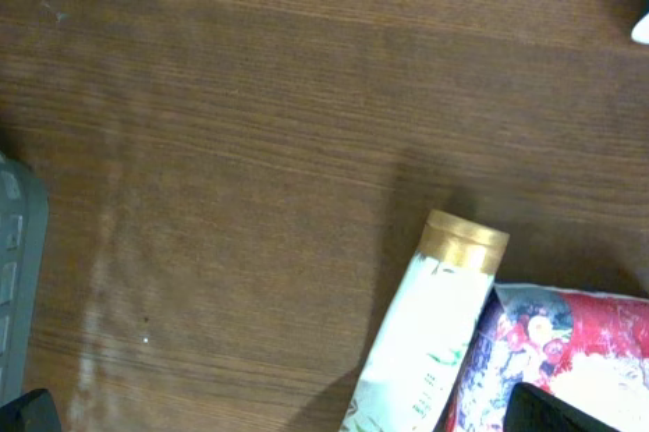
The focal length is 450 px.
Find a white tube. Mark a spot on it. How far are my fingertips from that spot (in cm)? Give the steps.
Where the fingertips would meet: at (280, 411), depth ~ 9.5 cm
White tube: at (403, 368), depth ~ 28.1 cm
Forward = object depth - fingertip depth = 28.1 - 9.5 = 18.6 cm
Right of the fingertips ~ 7.4 cm
Down from the fingertips ~ 3.9 cm
Straight-line distance = sqrt(forward**2 + right**2 + down**2) = sqrt(18.6**2 + 7.4**2 + 3.9**2) = 20.4 cm
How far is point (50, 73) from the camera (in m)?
0.324
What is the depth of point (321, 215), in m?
0.310
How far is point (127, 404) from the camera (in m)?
0.341
